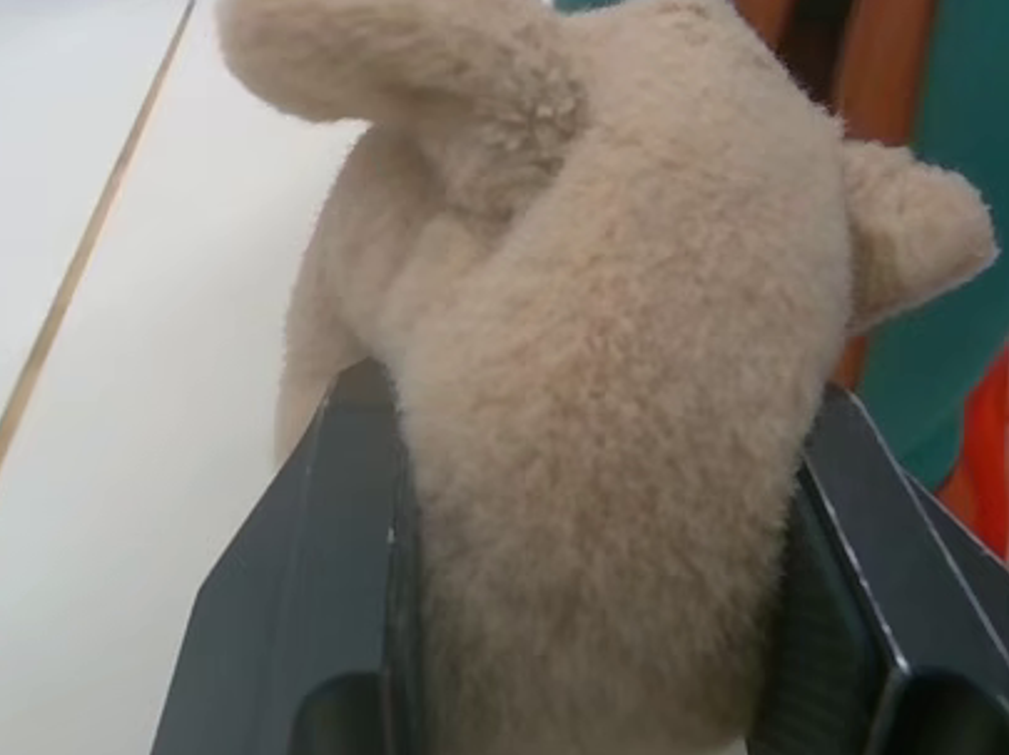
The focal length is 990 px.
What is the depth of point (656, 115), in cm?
7.8
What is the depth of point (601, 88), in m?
0.082
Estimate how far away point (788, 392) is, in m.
0.069
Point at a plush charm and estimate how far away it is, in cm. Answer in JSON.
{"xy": [596, 422], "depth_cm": 6.7}
